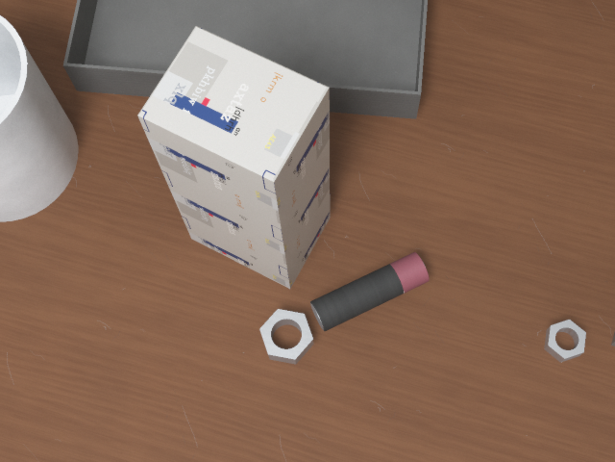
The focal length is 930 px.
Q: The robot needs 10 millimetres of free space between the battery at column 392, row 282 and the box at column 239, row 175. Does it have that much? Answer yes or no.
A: yes
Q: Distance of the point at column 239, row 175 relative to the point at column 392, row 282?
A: around 148 millimetres
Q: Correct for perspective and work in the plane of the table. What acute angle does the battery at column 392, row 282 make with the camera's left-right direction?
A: around 26°
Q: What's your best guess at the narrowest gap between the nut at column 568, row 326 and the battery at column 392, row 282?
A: around 70 millimetres
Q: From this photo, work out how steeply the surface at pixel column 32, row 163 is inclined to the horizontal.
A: around 90°
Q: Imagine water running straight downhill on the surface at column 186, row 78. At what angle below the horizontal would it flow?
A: around 0°
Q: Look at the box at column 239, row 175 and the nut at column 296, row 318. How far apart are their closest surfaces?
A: around 16 millimetres
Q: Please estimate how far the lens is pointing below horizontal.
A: around 71°
